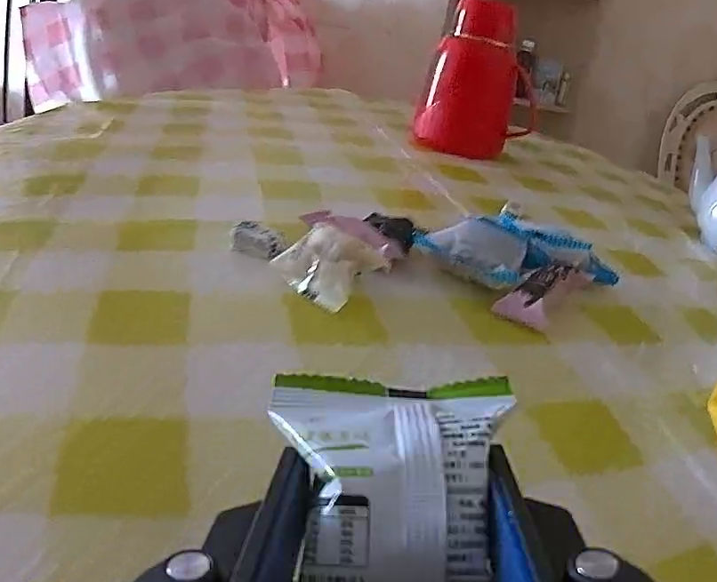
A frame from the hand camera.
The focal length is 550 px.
Q: distance between the pink packet at x=536, y=295 and the spot at x=323, y=264 (m)?

0.145 m

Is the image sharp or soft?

Rather soft and grainy

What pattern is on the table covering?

Yellow and white checks

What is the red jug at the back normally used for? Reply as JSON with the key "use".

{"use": "keeping drinks hot or cold and pouring them"}

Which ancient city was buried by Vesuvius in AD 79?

Pompeii was buried by the eruption of Mount Vesuvius in AD 79.

Find the depth of point x=191, y=526. In m, please.

0.184 m

